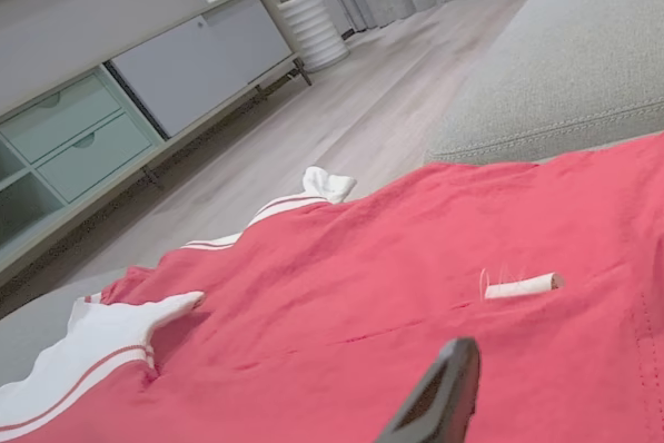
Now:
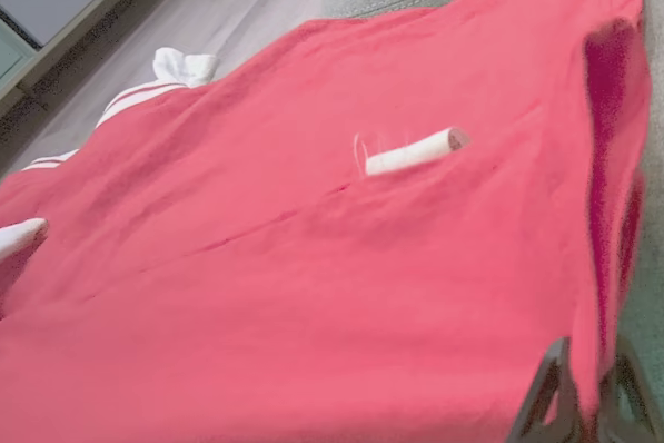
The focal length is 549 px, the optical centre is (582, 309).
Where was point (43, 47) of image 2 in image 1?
[171, 138]
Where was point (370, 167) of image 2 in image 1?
[489, 293]
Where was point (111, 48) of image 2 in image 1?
[228, 144]
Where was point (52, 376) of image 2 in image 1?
[209, 433]
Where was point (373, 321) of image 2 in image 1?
[480, 416]
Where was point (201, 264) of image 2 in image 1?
[341, 356]
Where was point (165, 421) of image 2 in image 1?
out of view
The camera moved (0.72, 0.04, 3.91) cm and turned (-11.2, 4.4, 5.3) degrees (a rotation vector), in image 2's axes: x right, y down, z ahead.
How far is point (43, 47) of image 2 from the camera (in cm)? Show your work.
In image 1: (171, 138)
Lens distortion: too large to triangulate
Depth ≈ 173.6 cm
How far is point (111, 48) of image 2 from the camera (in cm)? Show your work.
In image 1: (228, 144)
Lens distortion: too large to triangulate
Depth ≈ 203.8 cm
